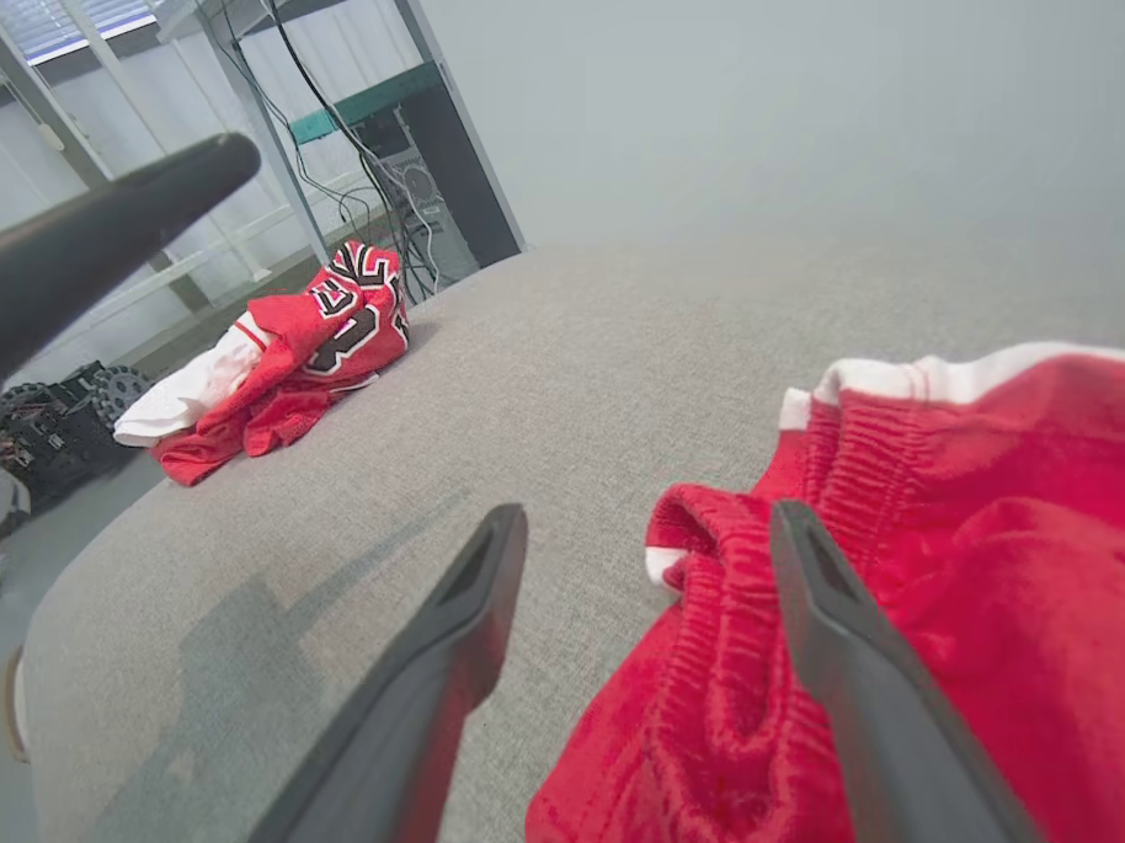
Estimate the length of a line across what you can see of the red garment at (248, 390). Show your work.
Physical size ≈ 19.4 cm
Edges: (160, 461), (399, 271)
Size in pixels = √((399 − 160)² + (461 − 271)²) = 305 px
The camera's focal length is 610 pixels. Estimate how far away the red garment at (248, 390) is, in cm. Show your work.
Depth = focal length × physical size / size in pixels = 610 × 19.4 / 305 = 38.8 cm
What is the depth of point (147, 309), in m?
2.072
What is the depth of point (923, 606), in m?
0.113
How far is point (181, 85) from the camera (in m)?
2.158
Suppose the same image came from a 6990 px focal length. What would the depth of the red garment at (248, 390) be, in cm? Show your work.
Depth = focal length × physical size / size in pixels = 6990 × 19.4 / 305 = 444.6 cm
